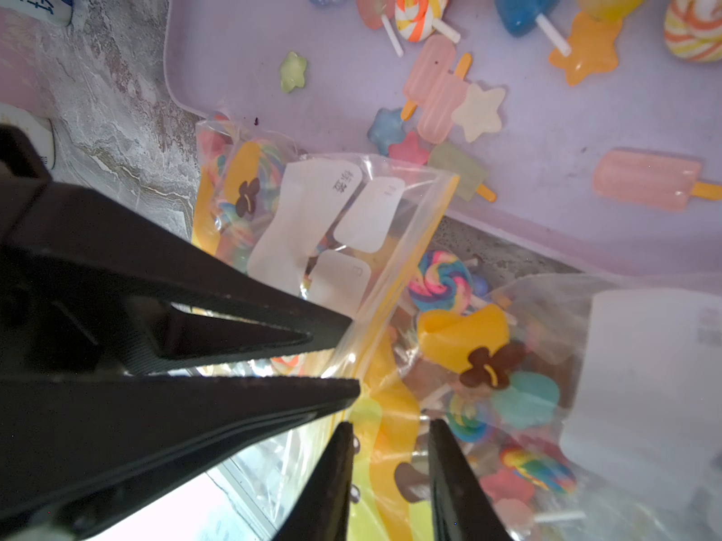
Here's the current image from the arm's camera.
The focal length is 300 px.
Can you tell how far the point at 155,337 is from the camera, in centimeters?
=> 10.1 cm
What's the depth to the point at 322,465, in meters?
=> 0.077 m
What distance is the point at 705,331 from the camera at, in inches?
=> 2.6 in
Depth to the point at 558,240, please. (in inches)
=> 4.5 in
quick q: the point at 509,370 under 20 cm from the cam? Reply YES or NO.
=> YES
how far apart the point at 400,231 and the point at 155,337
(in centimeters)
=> 8.3 cm
